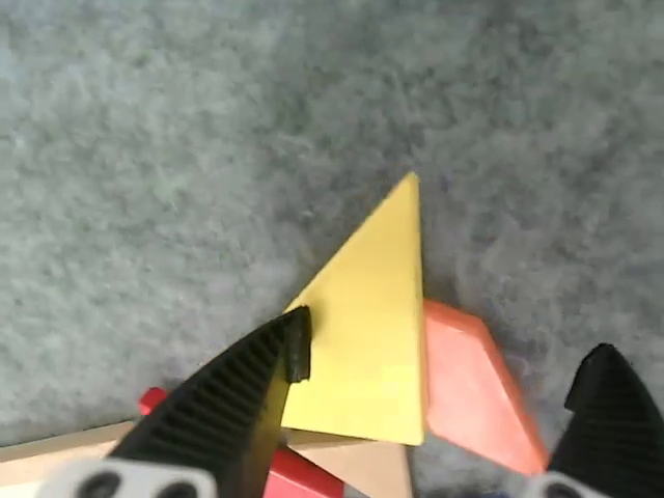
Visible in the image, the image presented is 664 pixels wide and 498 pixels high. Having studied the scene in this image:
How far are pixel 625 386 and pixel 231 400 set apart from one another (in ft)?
0.259

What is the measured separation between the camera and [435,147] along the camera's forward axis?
0.109 m

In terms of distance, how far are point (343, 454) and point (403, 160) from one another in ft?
0.278

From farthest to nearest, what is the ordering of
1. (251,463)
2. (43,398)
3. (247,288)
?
(43,398) > (247,288) > (251,463)

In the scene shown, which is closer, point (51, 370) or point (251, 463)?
point (251, 463)

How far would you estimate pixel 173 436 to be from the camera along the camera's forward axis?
0.084 metres

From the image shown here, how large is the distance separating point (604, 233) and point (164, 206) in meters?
0.108

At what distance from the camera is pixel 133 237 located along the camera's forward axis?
127 millimetres

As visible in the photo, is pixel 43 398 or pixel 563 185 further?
pixel 43 398

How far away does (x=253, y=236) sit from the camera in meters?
0.123

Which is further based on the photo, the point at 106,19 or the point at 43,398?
the point at 43,398

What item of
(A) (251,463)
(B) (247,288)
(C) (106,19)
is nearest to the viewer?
(A) (251,463)

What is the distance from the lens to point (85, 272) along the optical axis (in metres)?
0.133

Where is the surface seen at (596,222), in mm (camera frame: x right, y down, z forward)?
(63, -5, 110)

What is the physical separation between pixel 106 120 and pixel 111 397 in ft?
0.283

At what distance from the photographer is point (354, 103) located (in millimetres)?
107

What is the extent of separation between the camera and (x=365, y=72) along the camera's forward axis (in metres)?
0.104

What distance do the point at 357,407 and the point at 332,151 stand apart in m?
0.067

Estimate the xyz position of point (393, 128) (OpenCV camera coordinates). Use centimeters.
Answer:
(1.5, -2.6, 10.8)

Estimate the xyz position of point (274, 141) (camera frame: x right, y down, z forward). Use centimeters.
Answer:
(-1.3, -2.4, 11.3)

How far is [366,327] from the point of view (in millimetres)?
119

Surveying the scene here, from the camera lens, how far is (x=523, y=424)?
0.392 feet

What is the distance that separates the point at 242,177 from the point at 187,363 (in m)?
0.060
